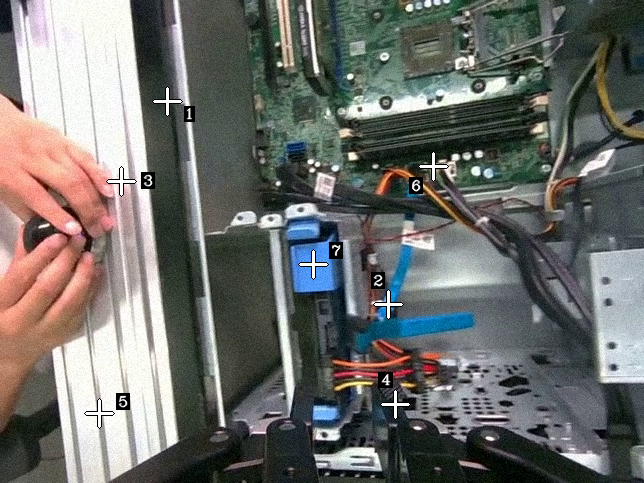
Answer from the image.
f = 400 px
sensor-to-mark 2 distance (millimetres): 291
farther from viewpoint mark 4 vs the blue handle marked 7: blue handle marked 7
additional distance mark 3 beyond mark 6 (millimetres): 119
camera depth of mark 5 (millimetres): 454
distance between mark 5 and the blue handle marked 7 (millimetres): 390
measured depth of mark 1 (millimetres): 216
